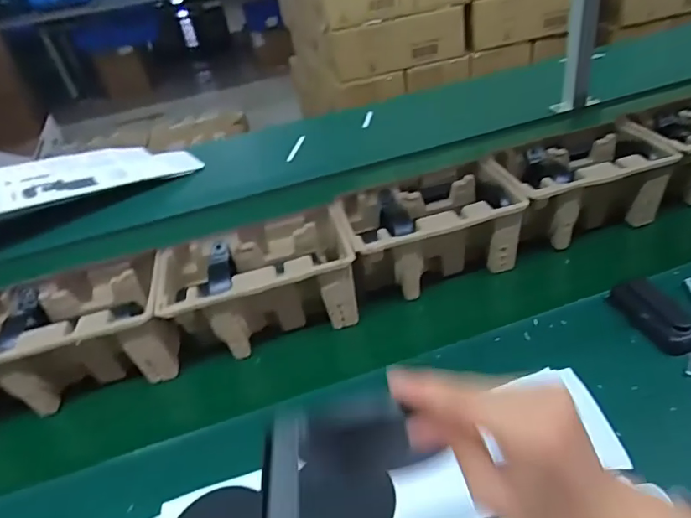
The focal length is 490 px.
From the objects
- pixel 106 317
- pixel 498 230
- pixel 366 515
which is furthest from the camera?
pixel 498 230

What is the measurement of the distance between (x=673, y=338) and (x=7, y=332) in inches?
28.09

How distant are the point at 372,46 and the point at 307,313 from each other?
1.393 meters

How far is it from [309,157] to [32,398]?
0.717 metres

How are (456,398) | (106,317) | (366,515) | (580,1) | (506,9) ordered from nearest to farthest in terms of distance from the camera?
(456,398), (366,515), (106,317), (580,1), (506,9)

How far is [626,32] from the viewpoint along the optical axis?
1994 millimetres

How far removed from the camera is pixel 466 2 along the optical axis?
68.17 inches

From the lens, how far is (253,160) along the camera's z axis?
3.686 ft

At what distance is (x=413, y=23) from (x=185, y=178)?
3.607 feet

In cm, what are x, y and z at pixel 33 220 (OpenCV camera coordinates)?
(-61.5, -7.8, 102.8)

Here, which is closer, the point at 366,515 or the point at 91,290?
the point at 366,515

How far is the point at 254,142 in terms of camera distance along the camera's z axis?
3.697 ft

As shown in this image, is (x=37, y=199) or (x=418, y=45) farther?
(x=418, y=45)

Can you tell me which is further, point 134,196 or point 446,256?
point 134,196

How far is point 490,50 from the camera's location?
1.851 metres

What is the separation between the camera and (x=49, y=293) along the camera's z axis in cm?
61.8

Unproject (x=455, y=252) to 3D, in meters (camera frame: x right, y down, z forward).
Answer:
(0.150, -0.009, 0.656)

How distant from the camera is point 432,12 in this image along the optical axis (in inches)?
68.39

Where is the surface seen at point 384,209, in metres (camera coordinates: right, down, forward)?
(0.053, -0.066, 0.650)

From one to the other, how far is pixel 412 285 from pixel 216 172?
0.655 metres

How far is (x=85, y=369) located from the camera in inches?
24.95

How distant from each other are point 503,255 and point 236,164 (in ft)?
2.273

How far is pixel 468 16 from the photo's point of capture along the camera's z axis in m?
1.763
